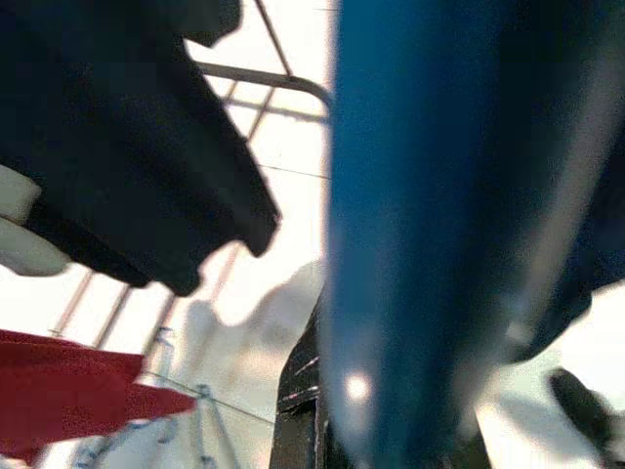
camera-to-spot at pixel column 164, row 385 minus camera-to-spot at pixel column 395, row 270?
1) 73.9 cm 2) 41.7 cm
1) 73.9 cm
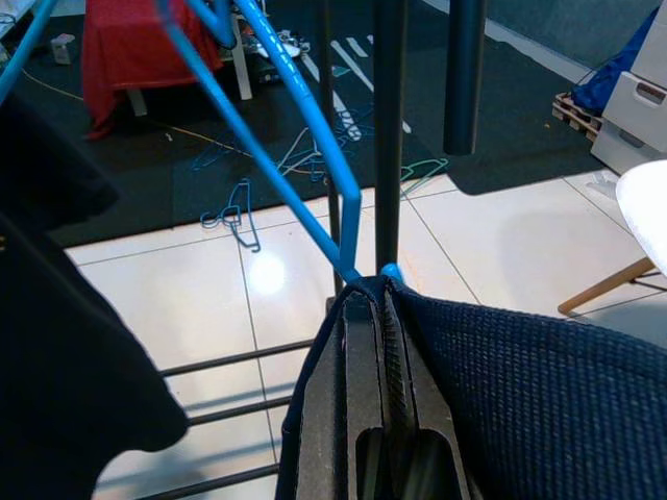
camera-to-spot at pixel column 204, row 208 minus camera-to-spot at pixel column 338, row 456?
1) 118.1 cm 2) 309.2 cm 3) 500.4 cm 4) 191.1 cm
1) 118.1 cm
